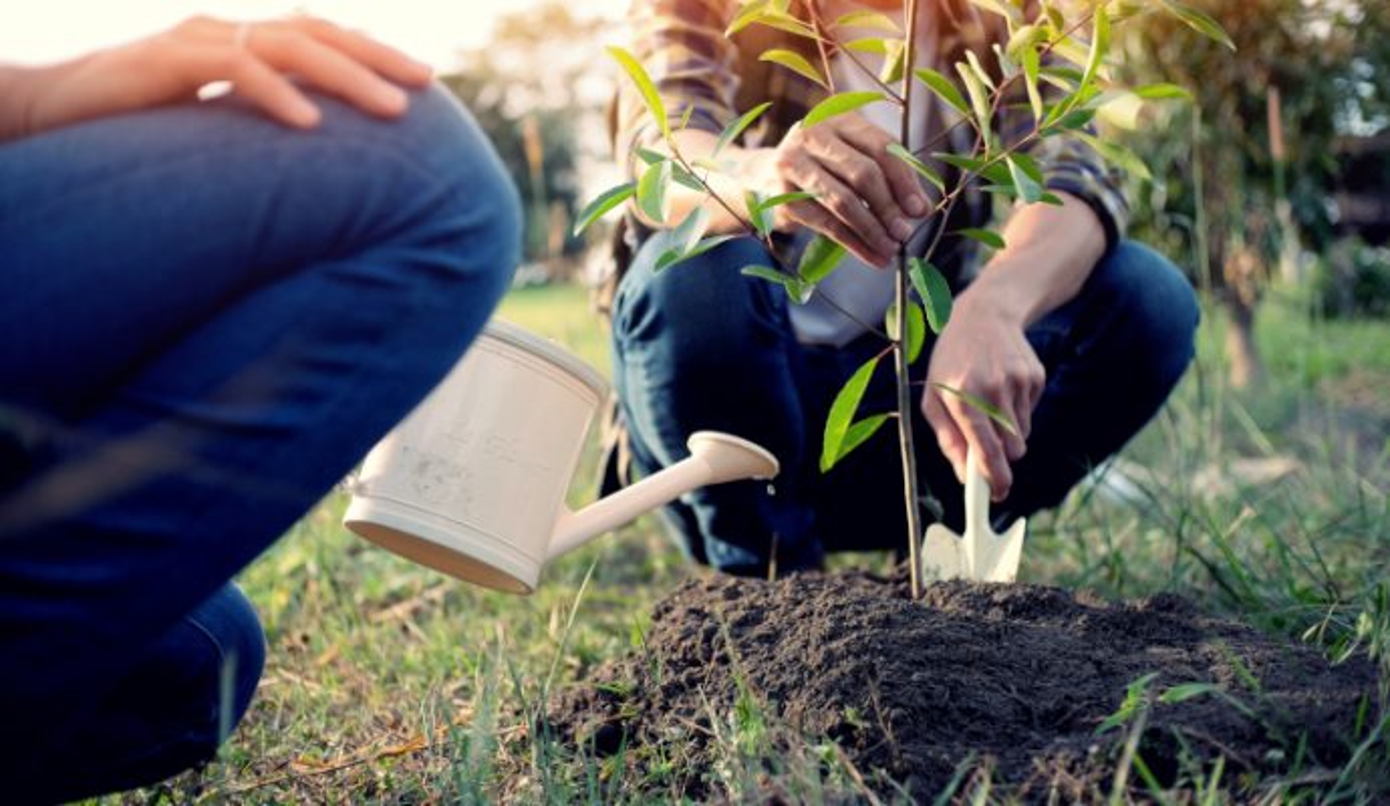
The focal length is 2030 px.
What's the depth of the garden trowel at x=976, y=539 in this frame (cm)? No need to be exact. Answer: 175cm
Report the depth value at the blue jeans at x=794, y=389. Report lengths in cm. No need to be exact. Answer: 196cm
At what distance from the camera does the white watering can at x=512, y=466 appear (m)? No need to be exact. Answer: 1.70m
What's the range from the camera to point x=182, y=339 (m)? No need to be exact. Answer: 1.30m
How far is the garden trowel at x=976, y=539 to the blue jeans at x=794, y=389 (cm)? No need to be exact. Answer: 29cm
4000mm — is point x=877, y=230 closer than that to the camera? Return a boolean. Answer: True
